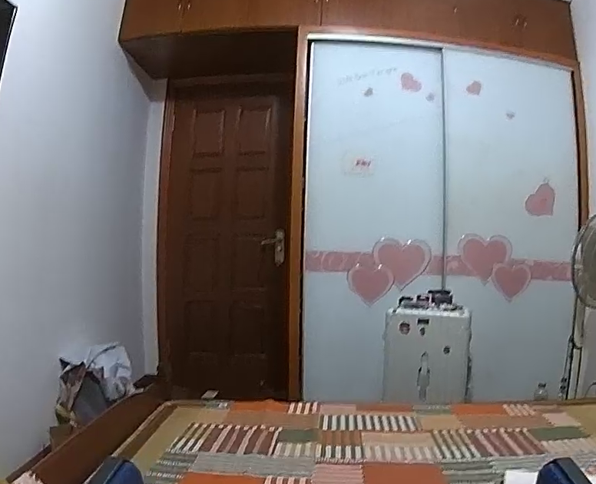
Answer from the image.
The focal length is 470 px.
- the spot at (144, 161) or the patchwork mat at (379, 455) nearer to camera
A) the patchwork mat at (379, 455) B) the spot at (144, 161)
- A
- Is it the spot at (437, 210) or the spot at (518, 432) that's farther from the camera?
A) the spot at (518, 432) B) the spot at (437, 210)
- B
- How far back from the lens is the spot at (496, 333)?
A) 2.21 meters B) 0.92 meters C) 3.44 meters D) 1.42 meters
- A
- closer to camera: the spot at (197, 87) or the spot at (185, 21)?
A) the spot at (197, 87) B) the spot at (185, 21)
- B
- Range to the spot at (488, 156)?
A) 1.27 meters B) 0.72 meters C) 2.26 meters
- C
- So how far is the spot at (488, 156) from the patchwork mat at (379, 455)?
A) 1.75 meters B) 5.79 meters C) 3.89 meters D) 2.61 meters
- A
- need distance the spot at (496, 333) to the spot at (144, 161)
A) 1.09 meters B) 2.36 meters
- B
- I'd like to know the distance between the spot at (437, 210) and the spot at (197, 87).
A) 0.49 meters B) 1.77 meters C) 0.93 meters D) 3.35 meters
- B
